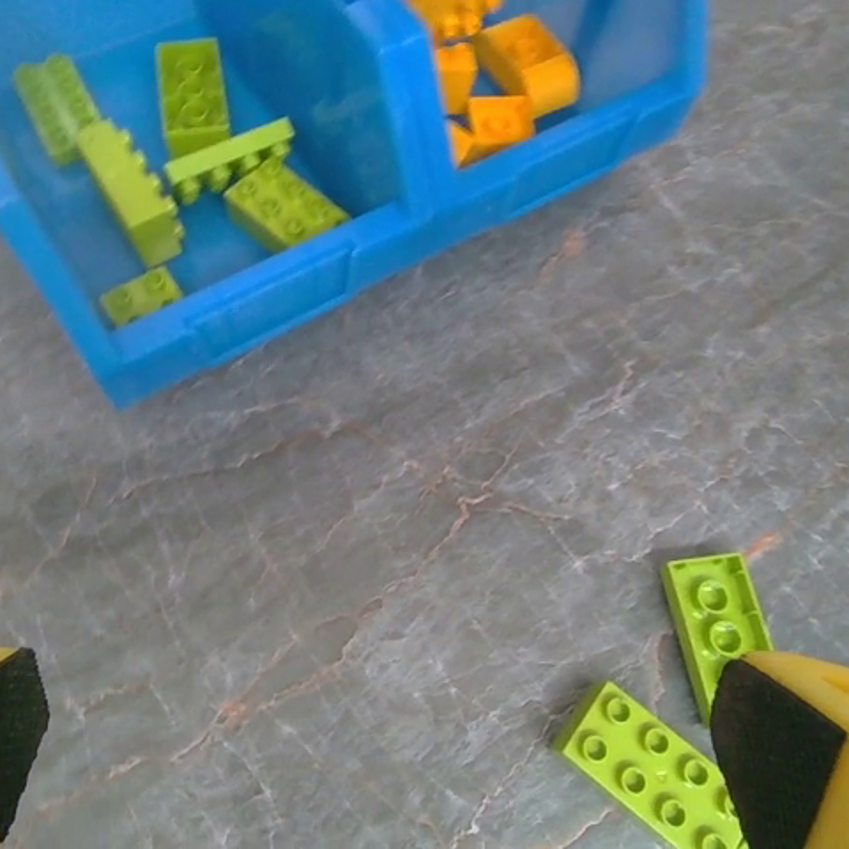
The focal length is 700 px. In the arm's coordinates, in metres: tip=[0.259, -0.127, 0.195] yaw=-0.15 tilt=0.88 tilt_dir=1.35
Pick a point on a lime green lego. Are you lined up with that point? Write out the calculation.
Lime green lego: at (621, 747)
Going straight down, the gripper lands at: (346, 720)
Offset right in the image ≈ 0.097 m
Offset up in the image ≈ -0.010 m
Image right, in the arm's axes = (cos(yaw), sin(yaw)) = (cos(-0.15), sin(-0.15)) = (0.989, -0.149)
Image up, in the arm's axes = (-sin(yaw), cos(yaw)) = (0.149, 0.989)
Move = offset right × image right + offset up × image up = 0.097 × (0.989, -0.149) + (-0.010) × (0.149, 0.989) = (0.094, -0.024) m
Target = tip + move = (0.259, -0.127) + (0.094, -0.024) = (0.353, -0.151) m
Length of the move = √(0.094² + (-0.024)²) = 0.097 m
Lined up (within 0.02 m)? 0.097 ≥ 0.02, so no
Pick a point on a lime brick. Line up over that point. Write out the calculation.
Lime brick: at (145, 211)
Going straight down, the gripper lands at: (346, 720)
Offset right in the image ≈ -0.093 m
Offset up in the image ≈ 0.207 m
Image right, in the arm's axes = (cos(yaw), sin(yaw)) = (cos(-0.15), sin(-0.15)) = (0.989, -0.149)
Image up, in the arm's axes = (-sin(yaw), cos(yaw)) = (0.149, 0.989)
Move = offset right × image right + offset up × image up = -0.093 × (0.989, -0.149) + 0.207 × (0.149, 0.989) = (-0.061, 0.219) m
Target = tip + move = (0.259, -0.127) + (-0.061, 0.219) = (0.198, 0.092) m
Length of the move = √((-0.061)² + 0.219²) = 0.227 m
Lined up to begin with (within 0.02 m)? 0.227 ≥ 0.02, so no
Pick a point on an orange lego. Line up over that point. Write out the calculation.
Orange lego: at (524, 57)
Going straight down, the gripper lands at: (346, 720)
Offset right in the image ≈ 0.090 m
Offset up in the image ≈ 0.325 m
Image right, in the arm's axes = (cos(yaw), sin(yaw)) = (cos(-0.15), sin(-0.15)) = (0.989, -0.149)
Image up, in the arm's axes = (-sin(yaw), cos(yaw)) = (0.149, 0.989)
Move = offset right × image right + offset up × image up = 0.090 × (0.989, -0.149) + 0.325 × (0.149, 0.989) = (0.137, 0.308) m
Target = tip + move = (0.259, -0.127) + (0.137, 0.308) = (0.396, 0.181) m
Length of the move = √(0.137² + 0.308²) = 0.337 m
Lined up to begin with (within 0.02 m)? 0.337 ≥ 0.02, so no
